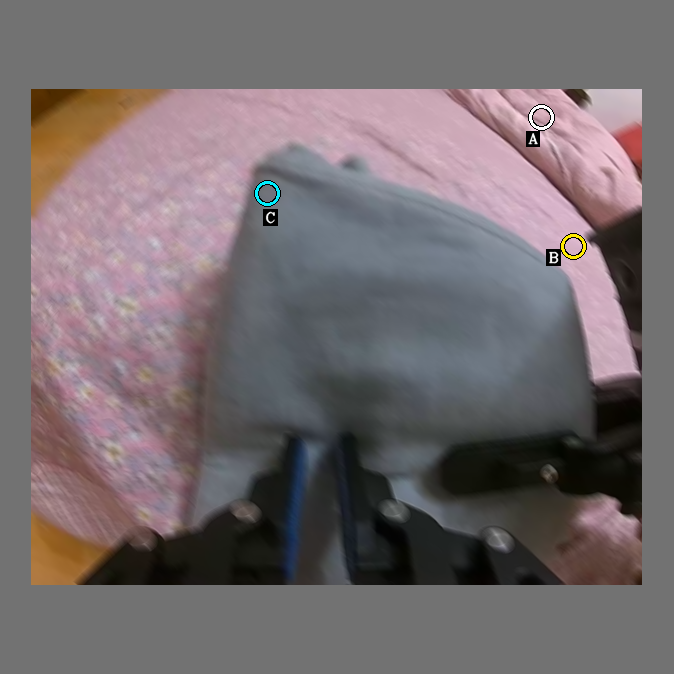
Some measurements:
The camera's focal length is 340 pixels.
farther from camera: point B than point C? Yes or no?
Yes.
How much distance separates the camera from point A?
Approximately 0.832 meters.
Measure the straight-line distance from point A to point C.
Approximately 1.256 meters.
